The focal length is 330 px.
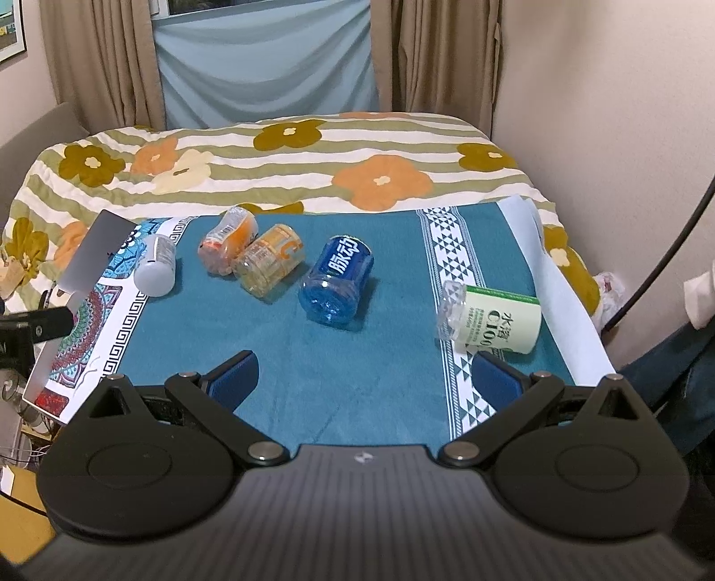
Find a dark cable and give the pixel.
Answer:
(670,250)

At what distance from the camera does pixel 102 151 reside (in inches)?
41.60

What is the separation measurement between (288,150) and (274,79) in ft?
2.170

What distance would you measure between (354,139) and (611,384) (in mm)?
1145

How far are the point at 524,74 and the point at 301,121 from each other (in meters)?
0.909

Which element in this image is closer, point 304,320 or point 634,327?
point 304,320

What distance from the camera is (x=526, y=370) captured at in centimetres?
32.0

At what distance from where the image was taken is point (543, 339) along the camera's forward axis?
1.104 ft

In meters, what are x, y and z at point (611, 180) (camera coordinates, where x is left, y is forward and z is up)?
(-0.689, 0.704, 0.261)

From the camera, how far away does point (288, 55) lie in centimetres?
131.9

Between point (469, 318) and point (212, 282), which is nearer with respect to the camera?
point (469, 318)

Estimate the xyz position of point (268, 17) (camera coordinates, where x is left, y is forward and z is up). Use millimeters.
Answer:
(438, 1165, 1197)

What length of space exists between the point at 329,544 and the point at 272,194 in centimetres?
94.0

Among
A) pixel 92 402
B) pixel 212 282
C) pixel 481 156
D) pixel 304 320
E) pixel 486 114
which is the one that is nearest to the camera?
pixel 92 402

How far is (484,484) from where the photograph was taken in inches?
1.80

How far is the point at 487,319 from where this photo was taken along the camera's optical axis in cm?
30.8

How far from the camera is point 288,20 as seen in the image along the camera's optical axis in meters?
1.193

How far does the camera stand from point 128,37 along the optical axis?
0.958 m
